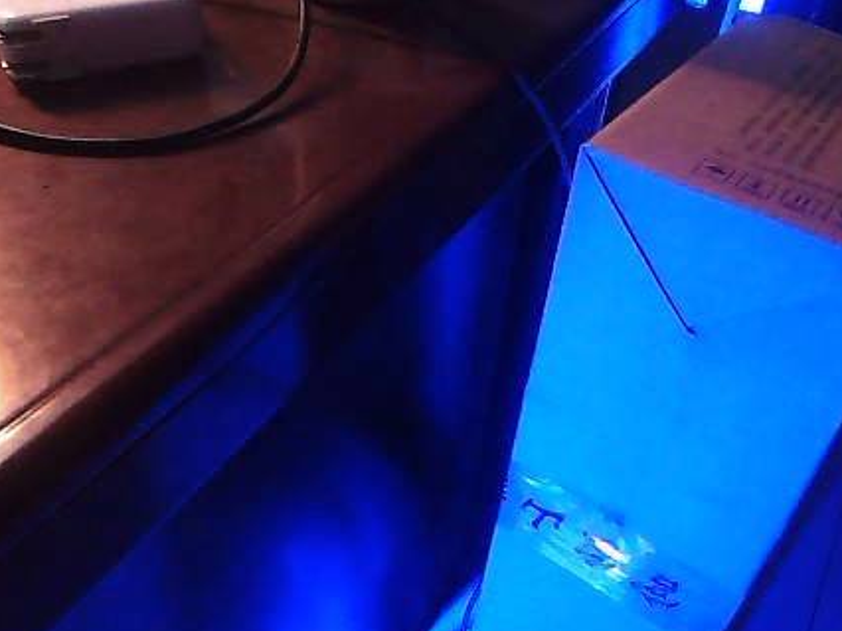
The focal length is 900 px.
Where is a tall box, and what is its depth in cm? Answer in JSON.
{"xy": [748, 236], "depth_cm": 28.9}
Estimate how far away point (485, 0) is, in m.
0.467
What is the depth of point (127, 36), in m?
0.368
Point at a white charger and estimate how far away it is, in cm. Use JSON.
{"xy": [72, 4], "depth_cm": 35.5}
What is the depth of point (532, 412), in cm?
38.6
